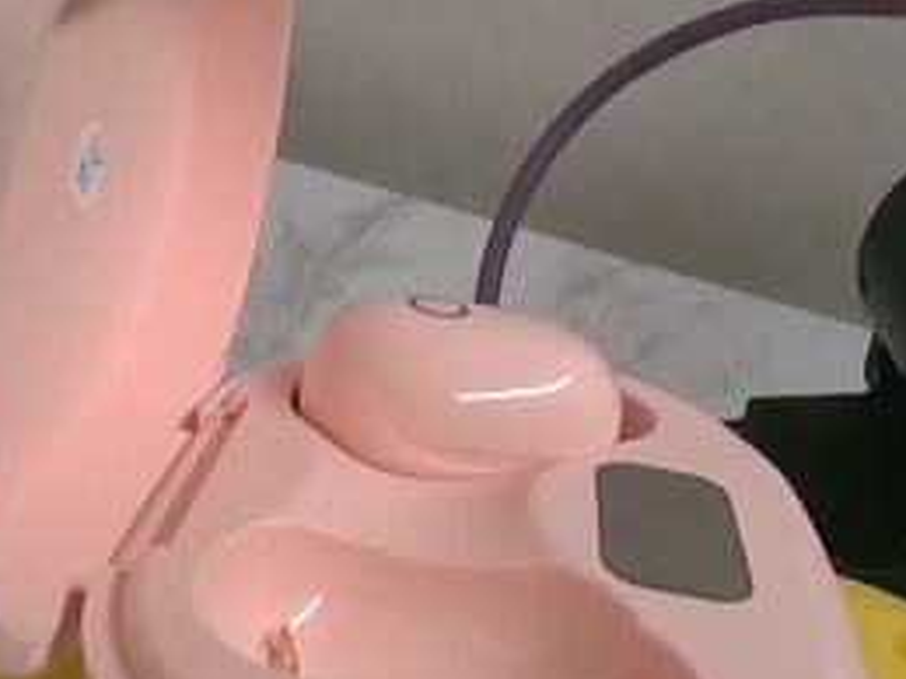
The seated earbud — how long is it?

approx. 0.02 m

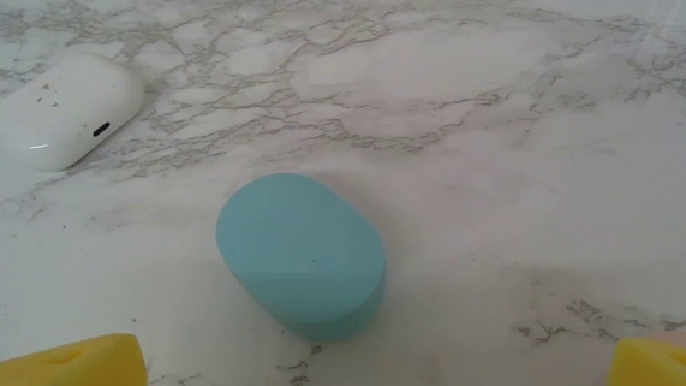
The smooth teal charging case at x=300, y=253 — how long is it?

approx. 0.06 m

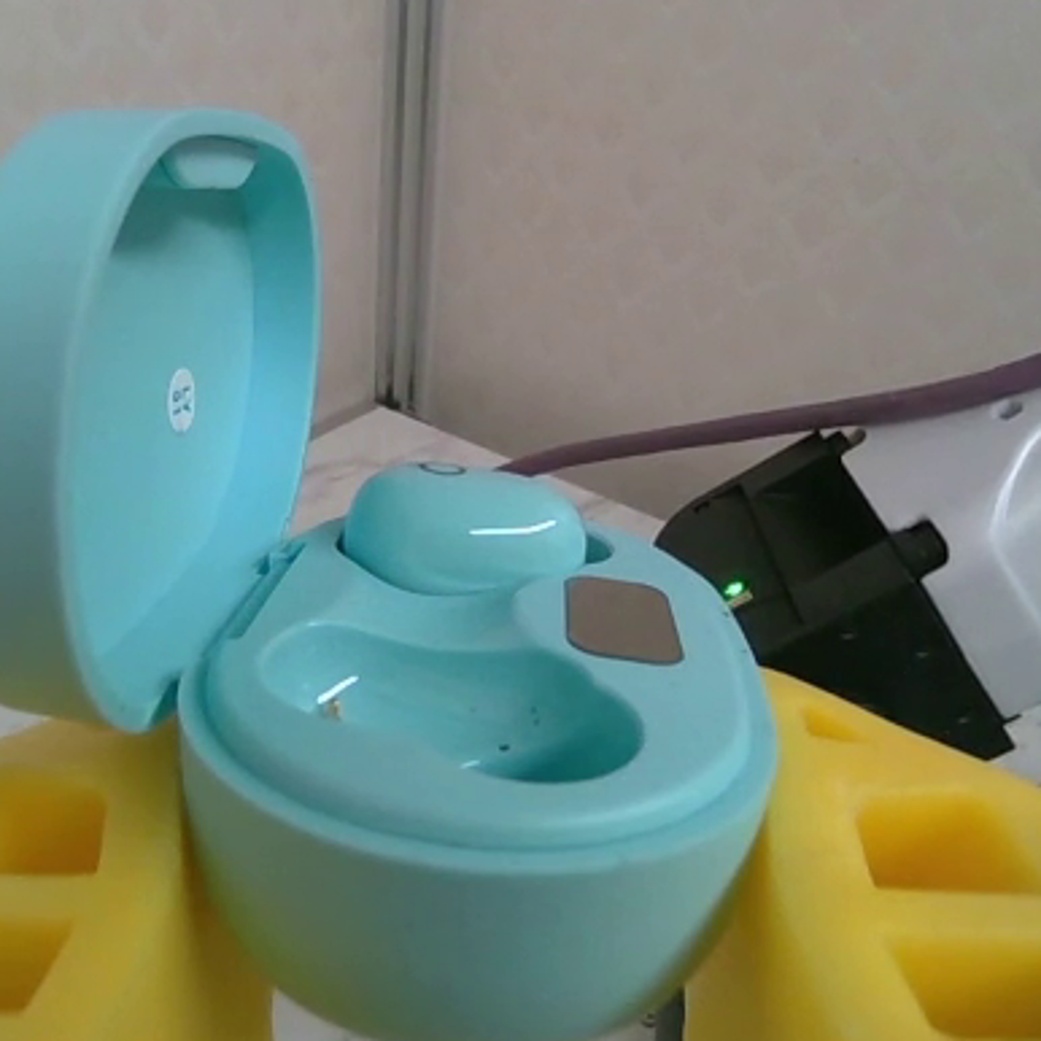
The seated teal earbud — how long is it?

approx. 0.02 m

